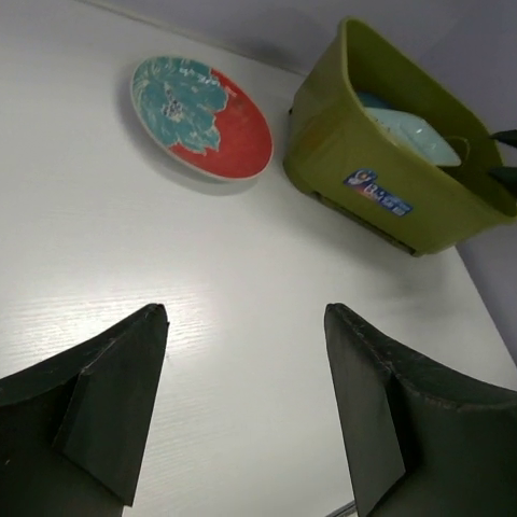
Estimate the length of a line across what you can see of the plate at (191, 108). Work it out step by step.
Physical size ≈ 20.9 cm
Edge pixels: (140, 64), (261, 170)
Size in pixels = √((261 − 140)² + (170 − 64)²) = 161 px
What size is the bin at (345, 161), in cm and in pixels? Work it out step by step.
Physical size ≈ 35.3 cm
Edge pixels: (303, 83), (483, 229)
Size in pixels = √((483 − 303)² + (229 − 83)²) = 232 px
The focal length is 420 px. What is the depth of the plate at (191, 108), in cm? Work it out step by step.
Depth = focal length × physical size ÷ size in pixels = 420 × 20.9 ÷ 161 = 54.5 cm
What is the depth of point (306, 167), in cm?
61.3
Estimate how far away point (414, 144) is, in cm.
72.0
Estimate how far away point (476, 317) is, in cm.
76.9
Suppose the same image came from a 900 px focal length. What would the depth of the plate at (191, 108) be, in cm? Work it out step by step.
Depth = focal length × physical size ÷ size in pixels = 900 × 20.9 ÷ 161 = 116.8 cm
